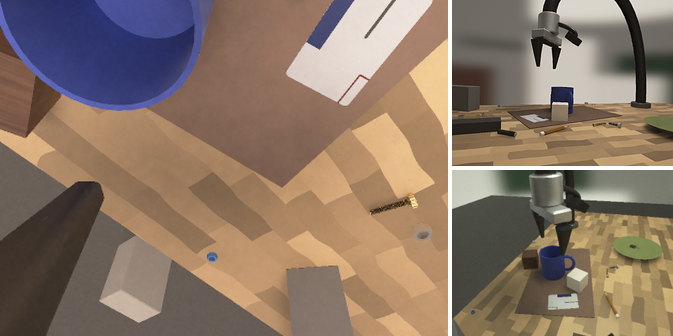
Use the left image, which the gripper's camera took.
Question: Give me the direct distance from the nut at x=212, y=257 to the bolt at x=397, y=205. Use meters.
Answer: 0.190 meters.

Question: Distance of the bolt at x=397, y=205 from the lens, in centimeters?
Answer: 31.8 centimeters.

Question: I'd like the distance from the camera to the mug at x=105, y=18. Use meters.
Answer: 0.229 meters.

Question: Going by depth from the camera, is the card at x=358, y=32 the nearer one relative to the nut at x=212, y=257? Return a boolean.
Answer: True

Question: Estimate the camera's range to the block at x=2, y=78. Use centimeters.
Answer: 20.9 centimeters.

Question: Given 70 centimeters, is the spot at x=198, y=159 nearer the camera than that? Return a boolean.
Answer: True

